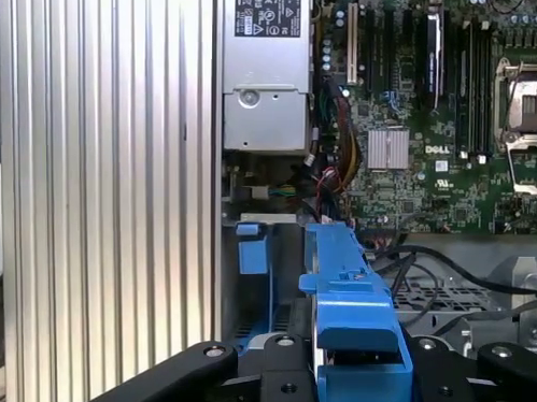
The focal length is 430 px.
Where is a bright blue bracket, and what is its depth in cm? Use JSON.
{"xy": [369, 395], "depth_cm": 9.3}
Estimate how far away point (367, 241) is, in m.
0.478
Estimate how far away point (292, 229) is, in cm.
39.3
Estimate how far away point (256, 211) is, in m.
0.367
